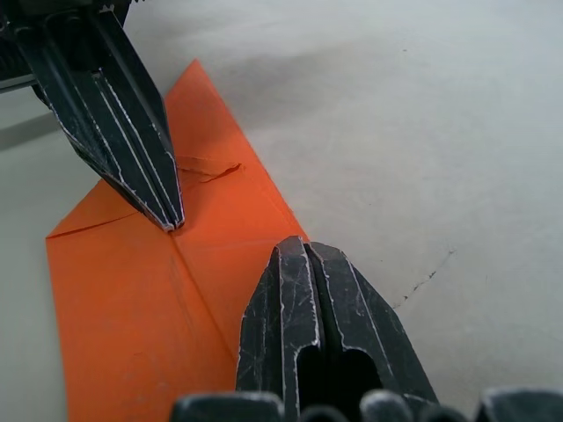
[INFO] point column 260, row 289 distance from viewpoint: 7 centimeters
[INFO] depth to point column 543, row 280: 10 centimeters
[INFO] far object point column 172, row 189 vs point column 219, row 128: point column 219, row 128
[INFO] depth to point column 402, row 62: 16 centimeters
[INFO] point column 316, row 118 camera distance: 14 centimeters
